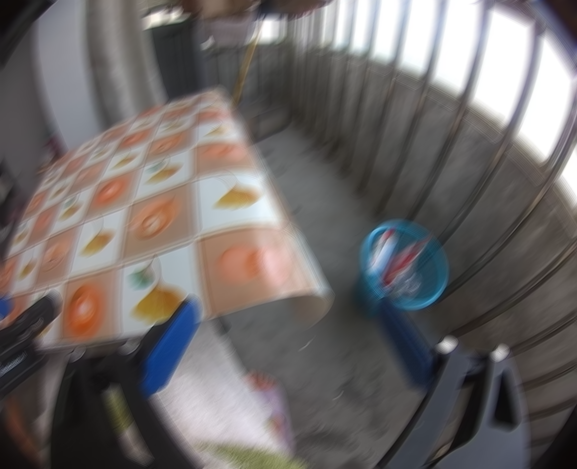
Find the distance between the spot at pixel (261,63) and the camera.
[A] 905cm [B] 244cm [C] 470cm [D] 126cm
[D] 126cm
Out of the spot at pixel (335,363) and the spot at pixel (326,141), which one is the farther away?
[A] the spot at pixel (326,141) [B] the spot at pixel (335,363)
[A] the spot at pixel (326,141)
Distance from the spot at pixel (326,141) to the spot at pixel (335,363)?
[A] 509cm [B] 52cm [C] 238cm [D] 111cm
[D] 111cm
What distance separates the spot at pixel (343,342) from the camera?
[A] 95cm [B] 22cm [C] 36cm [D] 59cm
[D] 59cm
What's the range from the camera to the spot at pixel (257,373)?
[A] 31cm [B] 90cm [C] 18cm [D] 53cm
[D] 53cm
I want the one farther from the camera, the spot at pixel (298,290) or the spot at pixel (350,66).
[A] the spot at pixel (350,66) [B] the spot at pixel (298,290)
[A] the spot at pixel (350,66)
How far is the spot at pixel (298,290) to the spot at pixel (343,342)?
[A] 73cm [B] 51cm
[B] 51cm
